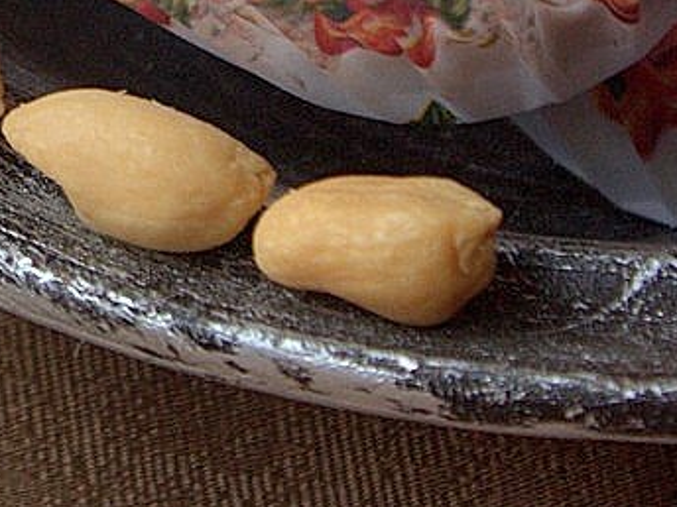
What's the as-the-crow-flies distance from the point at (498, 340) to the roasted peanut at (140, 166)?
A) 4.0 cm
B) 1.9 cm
B
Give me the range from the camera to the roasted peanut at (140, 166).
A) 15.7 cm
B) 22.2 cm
B
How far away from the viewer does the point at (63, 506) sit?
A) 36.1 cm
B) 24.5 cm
B
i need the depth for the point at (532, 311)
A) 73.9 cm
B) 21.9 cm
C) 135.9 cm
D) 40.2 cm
B
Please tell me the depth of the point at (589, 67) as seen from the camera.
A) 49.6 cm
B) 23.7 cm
B
